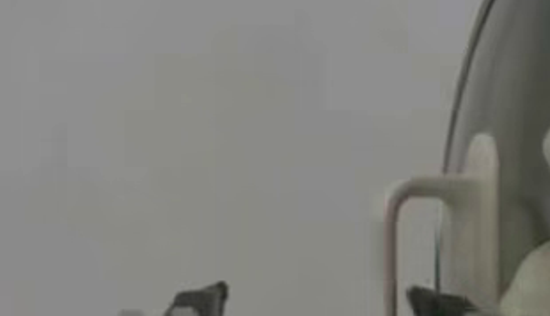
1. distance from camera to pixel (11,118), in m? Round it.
Approx. 0.55 metres.
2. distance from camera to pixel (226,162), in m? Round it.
Approx. 0.54 metres.
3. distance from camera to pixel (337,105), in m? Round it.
Approx. 0.53 metres.
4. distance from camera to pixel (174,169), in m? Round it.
Approx. 0.54 metres.
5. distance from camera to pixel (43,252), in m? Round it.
Approx. 0.54 metres.
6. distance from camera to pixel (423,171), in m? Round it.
Approx. 0.53 metres.
